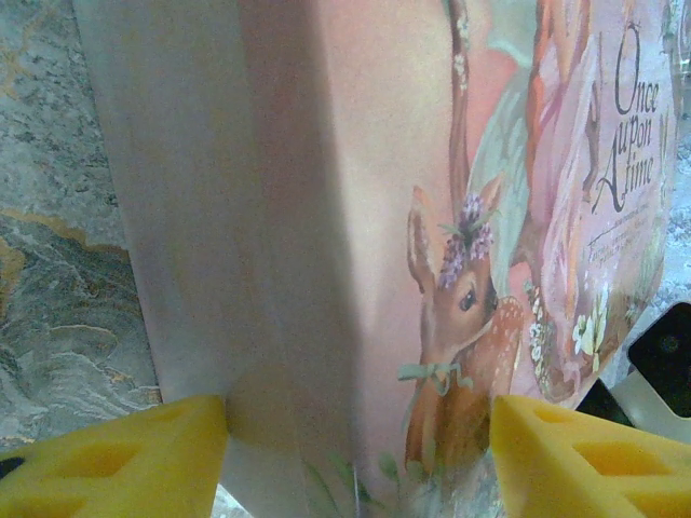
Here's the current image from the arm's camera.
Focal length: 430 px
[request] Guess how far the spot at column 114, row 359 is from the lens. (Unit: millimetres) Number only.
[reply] 116
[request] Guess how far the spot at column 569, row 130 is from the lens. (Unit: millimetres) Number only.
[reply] 105
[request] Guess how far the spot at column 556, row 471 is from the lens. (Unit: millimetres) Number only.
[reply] 64
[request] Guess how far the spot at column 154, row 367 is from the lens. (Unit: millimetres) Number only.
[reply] 122
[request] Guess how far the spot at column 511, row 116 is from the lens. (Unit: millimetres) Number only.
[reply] 82
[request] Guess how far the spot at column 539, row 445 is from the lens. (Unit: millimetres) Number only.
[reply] 70
